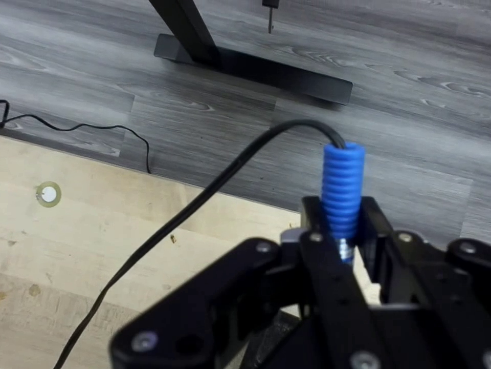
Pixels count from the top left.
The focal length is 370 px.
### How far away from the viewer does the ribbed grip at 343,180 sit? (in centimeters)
15.5 cm.

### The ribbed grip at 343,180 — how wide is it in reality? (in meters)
0.016 m.

